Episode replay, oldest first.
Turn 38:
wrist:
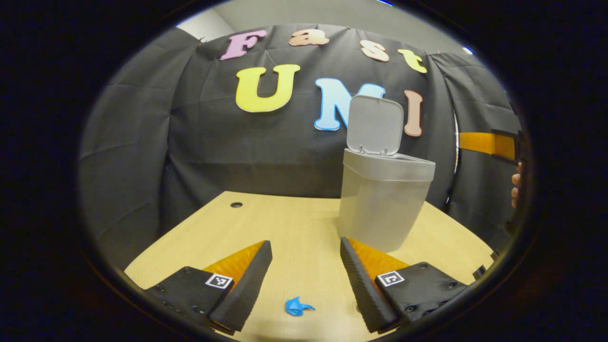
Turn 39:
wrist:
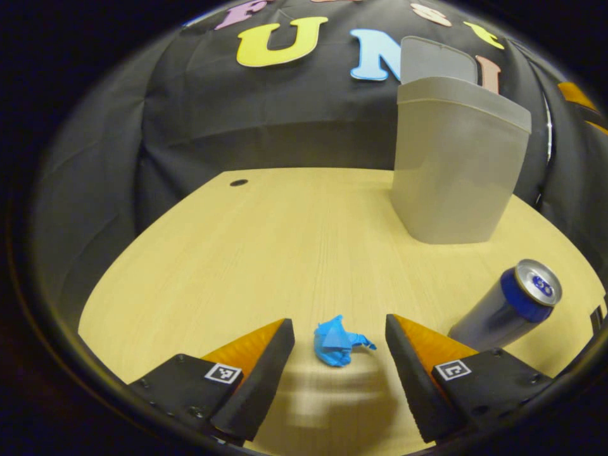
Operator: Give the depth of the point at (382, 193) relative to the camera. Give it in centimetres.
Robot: 49.1 cm
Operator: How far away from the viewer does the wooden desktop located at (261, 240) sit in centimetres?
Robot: 33.7 cm
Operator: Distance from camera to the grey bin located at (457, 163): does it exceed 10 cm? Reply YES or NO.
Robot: YES
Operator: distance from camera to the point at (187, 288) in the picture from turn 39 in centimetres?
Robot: 24.5 cm
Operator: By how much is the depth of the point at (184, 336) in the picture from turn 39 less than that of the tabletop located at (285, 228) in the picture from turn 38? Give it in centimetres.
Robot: 34.5 cm
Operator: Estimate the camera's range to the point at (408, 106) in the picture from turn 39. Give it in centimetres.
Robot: 24.3 cm
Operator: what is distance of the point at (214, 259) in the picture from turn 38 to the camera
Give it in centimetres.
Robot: 29.8 cm
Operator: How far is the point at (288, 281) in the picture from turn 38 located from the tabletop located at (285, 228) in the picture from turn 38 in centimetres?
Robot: 26.1 cm
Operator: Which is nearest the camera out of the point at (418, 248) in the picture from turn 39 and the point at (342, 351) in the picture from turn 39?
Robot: the point at (342, 351) in the picture from turn 39
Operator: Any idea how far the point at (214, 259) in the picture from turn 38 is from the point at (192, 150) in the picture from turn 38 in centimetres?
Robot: 81.9 cm
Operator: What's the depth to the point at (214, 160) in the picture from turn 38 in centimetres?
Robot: 80.9 cm
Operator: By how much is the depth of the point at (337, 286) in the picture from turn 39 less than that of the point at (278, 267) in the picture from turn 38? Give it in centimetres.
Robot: 7.7 cm
